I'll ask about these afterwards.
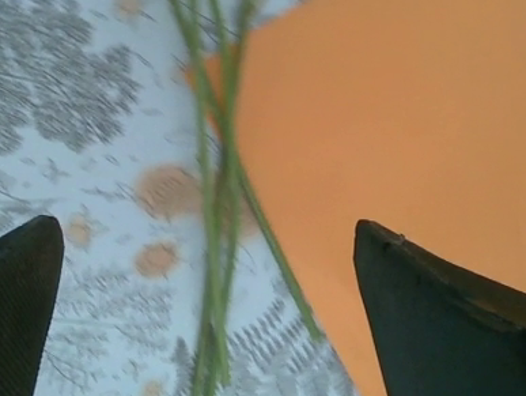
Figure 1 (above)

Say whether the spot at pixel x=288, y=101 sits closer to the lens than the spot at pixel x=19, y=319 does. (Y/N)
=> N
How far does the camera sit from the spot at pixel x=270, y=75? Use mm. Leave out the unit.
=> 291
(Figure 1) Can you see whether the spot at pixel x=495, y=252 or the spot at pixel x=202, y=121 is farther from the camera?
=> spot at pixel x=495, y=252
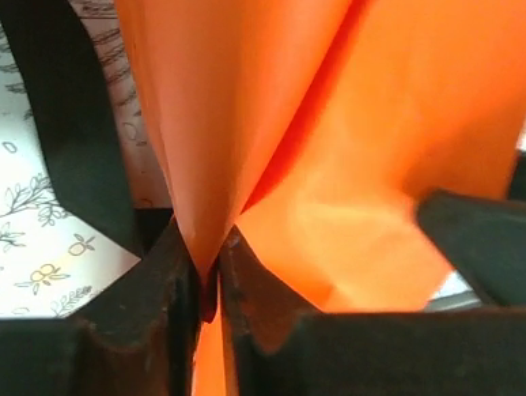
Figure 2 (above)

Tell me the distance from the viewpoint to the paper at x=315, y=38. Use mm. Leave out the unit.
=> 153
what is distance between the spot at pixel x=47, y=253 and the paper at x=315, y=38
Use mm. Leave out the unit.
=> 117
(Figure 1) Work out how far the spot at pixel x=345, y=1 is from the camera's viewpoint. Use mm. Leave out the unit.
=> 298
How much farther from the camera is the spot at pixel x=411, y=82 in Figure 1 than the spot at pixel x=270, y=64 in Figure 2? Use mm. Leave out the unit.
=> 187
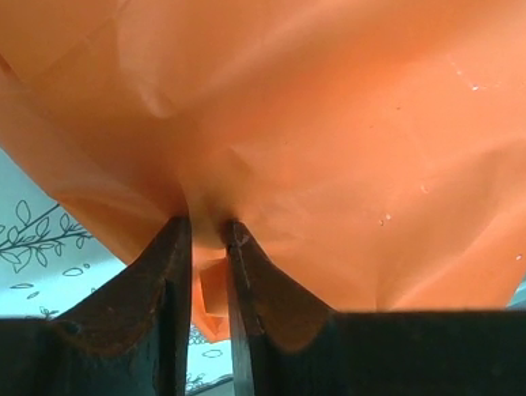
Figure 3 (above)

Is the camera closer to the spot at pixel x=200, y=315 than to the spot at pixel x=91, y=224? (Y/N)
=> N
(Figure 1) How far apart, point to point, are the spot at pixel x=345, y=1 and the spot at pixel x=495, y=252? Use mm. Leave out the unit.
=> 204
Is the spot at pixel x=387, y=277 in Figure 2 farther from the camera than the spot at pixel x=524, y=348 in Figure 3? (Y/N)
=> Y
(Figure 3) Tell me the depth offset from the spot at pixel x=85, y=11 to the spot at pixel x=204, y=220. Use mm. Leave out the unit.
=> 34
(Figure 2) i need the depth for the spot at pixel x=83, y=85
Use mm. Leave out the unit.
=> 158
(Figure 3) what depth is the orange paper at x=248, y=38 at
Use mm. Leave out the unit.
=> 121
